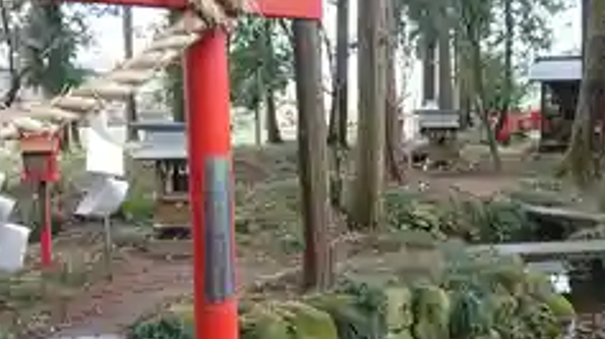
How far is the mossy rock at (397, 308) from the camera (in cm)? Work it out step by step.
Opposite edges: (397, 285), (398, 330)
Actual span: about 33.3 cm
Apparent span = sqrt((398 - 397)^2 + (330 - 285)^2) = 45 px
Focal length: about 880 px
Distance = focal length * actual span / apparent span = 880 * 33.3 / 45 = 651.2 cm
